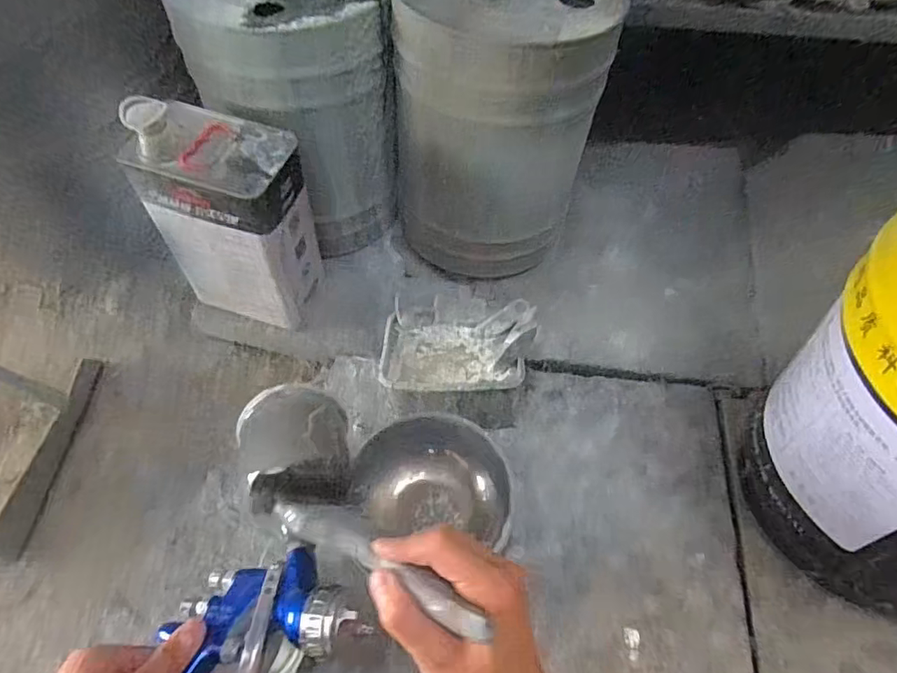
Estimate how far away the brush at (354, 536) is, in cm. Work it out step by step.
Edge pixels: (248, 476), (489, 622)
True span across the line of sight ≈ 17.7 cm
Span in the image = √((489 - 248)² + (622 - 476)²) = 282 px
Focal length ≈ 520 px
Depth = focal length × true span / span in the image = 520 × 17.7 / 282 = 32.6 cm
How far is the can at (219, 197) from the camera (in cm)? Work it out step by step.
Edge pixels: (124, 99), (295, 326)
True span across the line of sight ≈ 34.8 cm
Span in the image = √((295 - 124)² + (326 - 99)²) = 284 px
Depth = focal length × true span / span in the image = 520 × 34.8 / 284 = 63.7 cm
